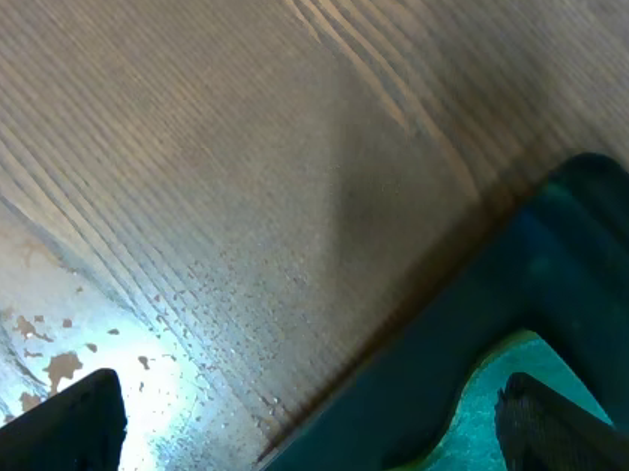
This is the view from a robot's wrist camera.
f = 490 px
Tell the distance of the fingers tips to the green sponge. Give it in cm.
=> around 19.0 centimetres
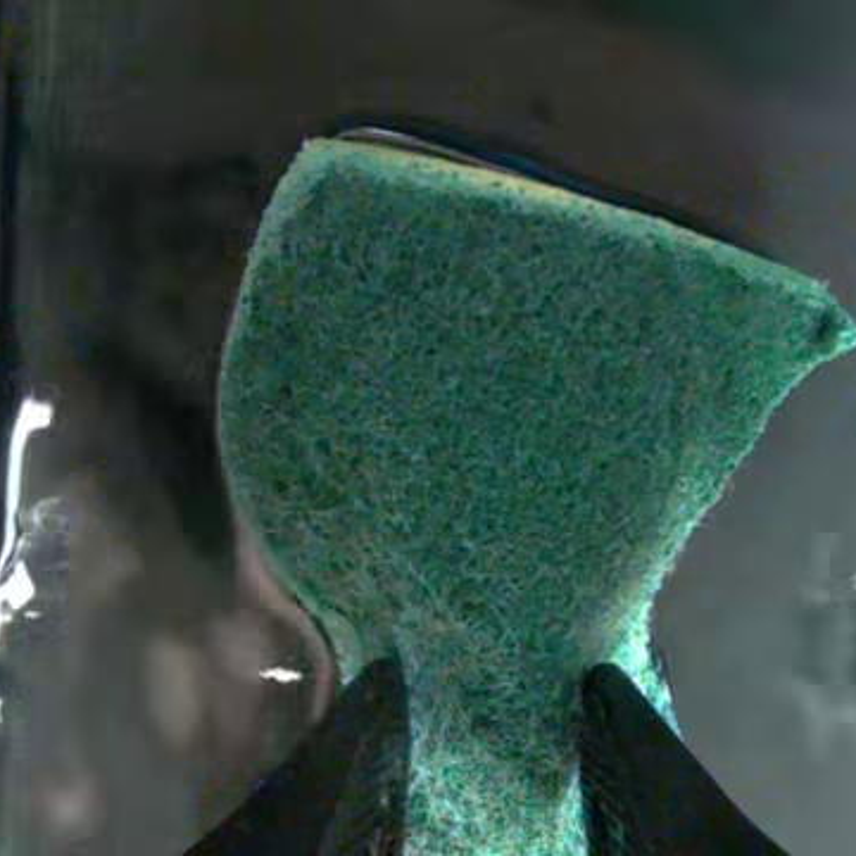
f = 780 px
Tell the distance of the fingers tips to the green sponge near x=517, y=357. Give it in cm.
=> around 4.4 centimetres
